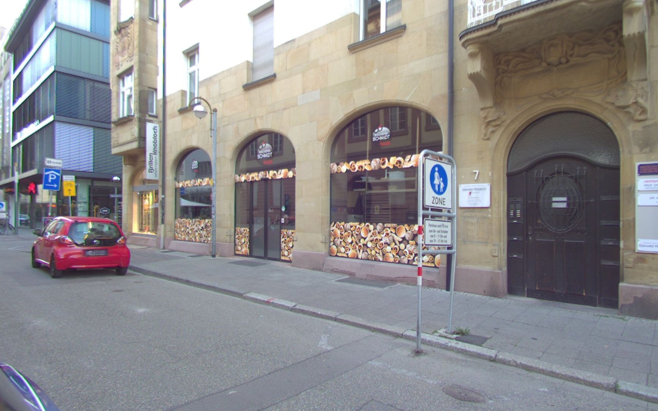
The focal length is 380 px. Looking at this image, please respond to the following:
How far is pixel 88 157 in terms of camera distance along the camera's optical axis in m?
27.2

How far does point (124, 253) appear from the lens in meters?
9.73

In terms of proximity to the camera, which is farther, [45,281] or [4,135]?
[4,135]

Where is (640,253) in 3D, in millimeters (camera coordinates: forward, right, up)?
(5070, 4228, -632)

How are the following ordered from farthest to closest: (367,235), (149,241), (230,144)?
(149,241) > (230,144) > (367,235)

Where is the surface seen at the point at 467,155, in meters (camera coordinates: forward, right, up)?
(6.69, 2.46, 0.87)

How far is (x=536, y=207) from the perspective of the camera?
624 cm

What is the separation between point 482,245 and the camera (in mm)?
6494

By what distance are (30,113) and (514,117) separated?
125ft

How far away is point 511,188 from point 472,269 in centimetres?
153

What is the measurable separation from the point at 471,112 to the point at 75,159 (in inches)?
1114

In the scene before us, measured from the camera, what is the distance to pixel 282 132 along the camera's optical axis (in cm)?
1015

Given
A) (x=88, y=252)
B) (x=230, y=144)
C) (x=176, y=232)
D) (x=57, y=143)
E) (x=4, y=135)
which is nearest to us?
(x=88, y=252)

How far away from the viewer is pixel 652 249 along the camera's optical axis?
16.3ft

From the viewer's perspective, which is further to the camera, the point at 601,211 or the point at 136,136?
the point at 136,136

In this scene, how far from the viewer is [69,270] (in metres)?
9.14

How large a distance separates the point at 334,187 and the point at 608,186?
5.50m

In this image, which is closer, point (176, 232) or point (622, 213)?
point (622, 213)

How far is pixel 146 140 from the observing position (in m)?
14.8

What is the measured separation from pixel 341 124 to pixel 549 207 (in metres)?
4.67

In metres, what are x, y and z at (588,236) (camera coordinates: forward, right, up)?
(5.75, 3.98, -0.46)

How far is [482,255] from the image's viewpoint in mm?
6479

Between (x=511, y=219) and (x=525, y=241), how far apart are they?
1.38 feet
